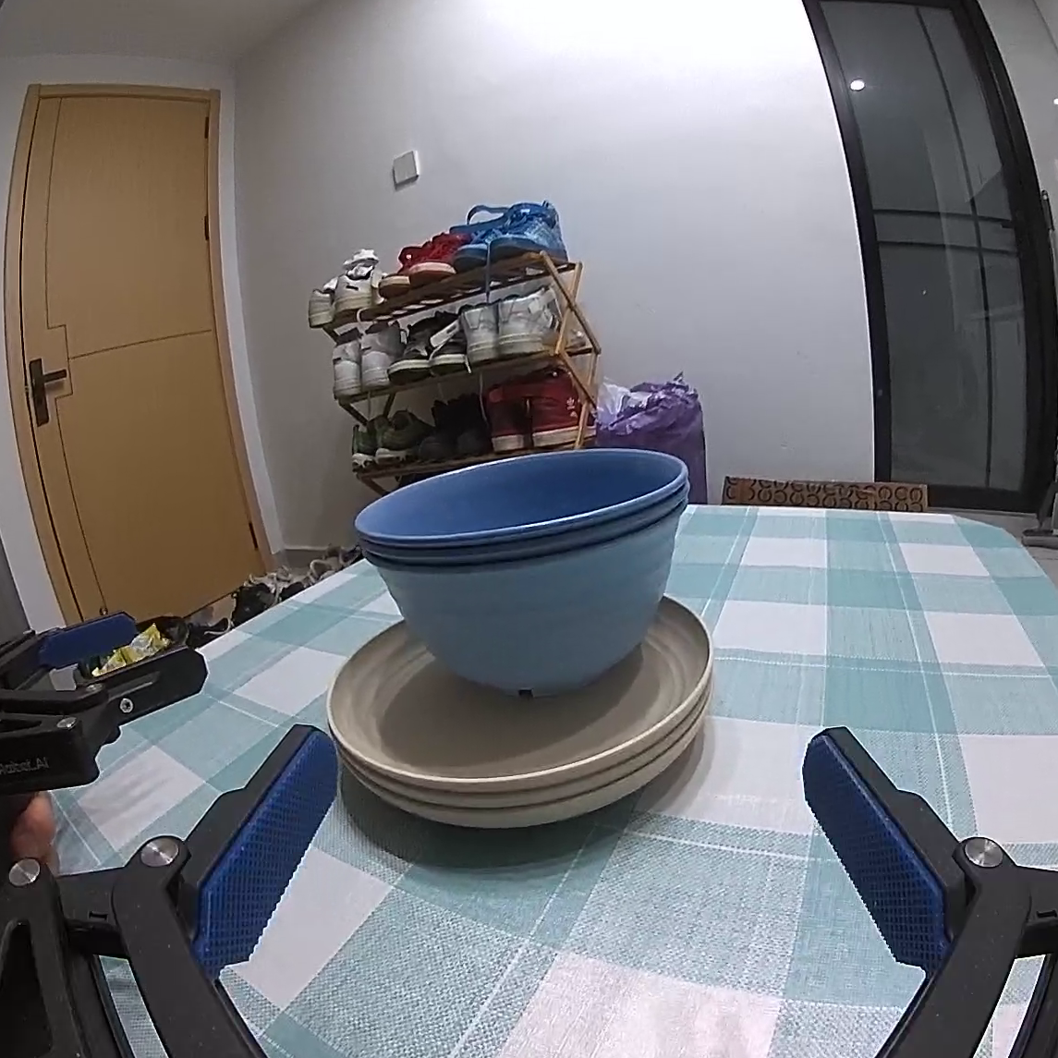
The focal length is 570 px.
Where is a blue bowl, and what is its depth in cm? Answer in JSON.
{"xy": [541, 626], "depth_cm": 23.3}
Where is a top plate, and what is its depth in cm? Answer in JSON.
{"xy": [418, 725], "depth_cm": 27.4}
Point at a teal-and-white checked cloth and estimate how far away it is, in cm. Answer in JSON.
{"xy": [674, 959], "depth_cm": 15.5}
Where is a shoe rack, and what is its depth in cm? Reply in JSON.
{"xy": [485, 279], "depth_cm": 108.3}
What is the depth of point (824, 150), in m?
0.916
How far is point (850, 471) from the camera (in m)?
1.204
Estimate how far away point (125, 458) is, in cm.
150.7
